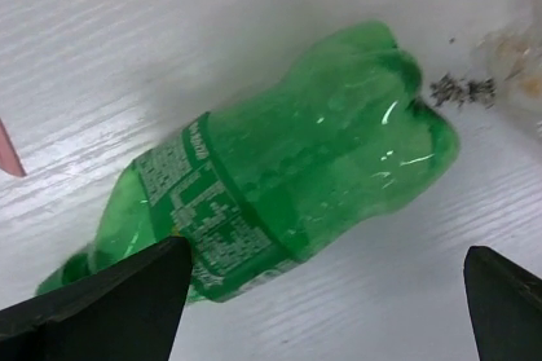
Is the green bottle on the gripper's line, within 2in?
Yes.
Depth of the green bottle from the viewer (inches)?
6.0in.
